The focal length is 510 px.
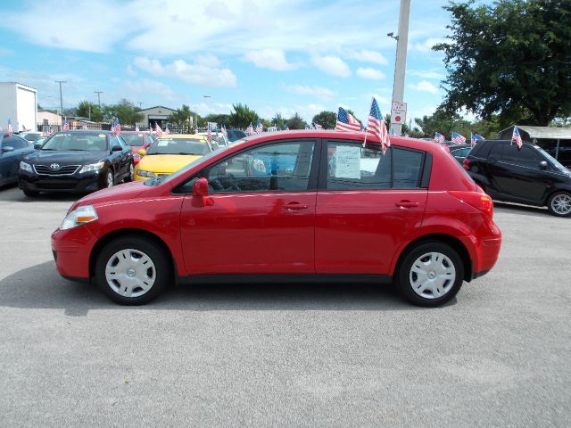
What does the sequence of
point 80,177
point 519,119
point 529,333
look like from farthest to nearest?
point 519,119 → point 80,177 → point 529,333

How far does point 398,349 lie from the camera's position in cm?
388

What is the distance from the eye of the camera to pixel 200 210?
4.53 m

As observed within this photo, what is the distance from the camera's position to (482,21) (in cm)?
2561

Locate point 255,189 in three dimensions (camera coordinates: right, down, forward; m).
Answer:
(-0.28, -0.23, 4.66)

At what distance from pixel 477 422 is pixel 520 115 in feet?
98.0

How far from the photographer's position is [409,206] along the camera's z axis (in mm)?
4633

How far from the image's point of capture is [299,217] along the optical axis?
4562mm

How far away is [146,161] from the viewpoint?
10820mm

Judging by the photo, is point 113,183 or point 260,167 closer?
point 260,167

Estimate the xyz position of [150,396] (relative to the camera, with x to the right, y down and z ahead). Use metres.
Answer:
(-0.84, 1.13, 3.13)

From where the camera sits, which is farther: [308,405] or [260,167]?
[260,167]

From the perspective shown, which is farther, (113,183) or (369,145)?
(113,183)

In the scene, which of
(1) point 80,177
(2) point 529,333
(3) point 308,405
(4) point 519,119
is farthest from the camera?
(4) point 519,119

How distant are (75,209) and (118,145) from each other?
8.63 meters

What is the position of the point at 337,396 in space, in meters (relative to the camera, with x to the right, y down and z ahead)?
(0.33, 1.15, 3.19)

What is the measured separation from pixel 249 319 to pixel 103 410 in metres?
1.65

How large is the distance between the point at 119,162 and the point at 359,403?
10744 millimetres

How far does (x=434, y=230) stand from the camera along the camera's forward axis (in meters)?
4.66

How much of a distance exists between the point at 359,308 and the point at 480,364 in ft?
4.37

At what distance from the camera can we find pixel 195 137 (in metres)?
12.4

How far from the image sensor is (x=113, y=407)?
3.00 meters

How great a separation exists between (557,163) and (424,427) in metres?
10.6
